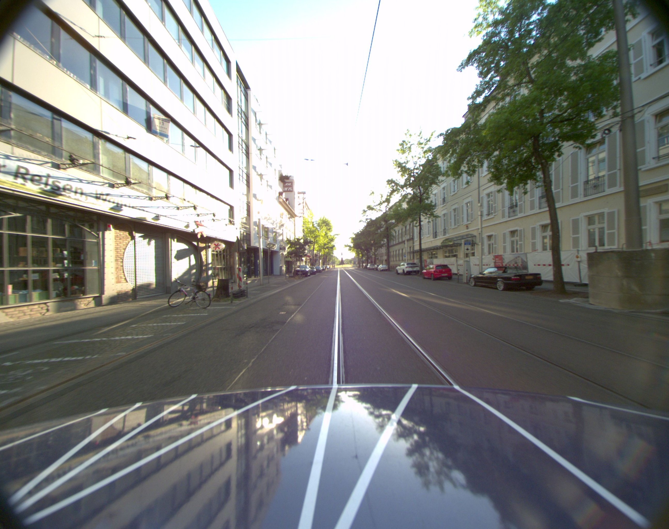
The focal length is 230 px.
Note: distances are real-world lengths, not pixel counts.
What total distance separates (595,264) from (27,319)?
18.3m

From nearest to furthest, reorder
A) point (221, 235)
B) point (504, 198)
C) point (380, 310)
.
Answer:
point (380, 310) < point (221, 235) < point (504, 198)

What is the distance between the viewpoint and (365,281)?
21.6 m

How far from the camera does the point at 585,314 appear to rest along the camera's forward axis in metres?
7.26

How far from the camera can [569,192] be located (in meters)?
14.1

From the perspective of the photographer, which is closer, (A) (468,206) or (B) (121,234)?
(B) (121,234)

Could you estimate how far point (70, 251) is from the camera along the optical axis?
9900 mm

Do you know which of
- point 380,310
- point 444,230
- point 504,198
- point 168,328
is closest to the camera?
point 168,328

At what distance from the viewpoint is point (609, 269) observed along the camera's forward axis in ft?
24.7

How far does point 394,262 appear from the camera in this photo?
59506mm

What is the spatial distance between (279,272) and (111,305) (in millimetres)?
26234

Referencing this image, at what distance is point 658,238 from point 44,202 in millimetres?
23326

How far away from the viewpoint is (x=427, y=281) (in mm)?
20425

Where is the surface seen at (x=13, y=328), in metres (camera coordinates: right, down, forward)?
(-9.02, 1.70, 6.57)

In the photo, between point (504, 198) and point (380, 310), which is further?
point (504, 198)

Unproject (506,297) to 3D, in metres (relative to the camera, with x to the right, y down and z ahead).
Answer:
(7.95, 1.42, 10.92)

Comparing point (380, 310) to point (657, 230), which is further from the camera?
point (657, 230)

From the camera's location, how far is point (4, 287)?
21.9ft

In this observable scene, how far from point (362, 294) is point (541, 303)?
7.46m

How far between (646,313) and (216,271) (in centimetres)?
2260

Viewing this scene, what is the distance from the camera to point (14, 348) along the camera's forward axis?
507 cm

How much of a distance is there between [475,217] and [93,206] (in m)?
27.9

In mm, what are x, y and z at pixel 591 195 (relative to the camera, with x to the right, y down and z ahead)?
(14201, -3972, 13045)
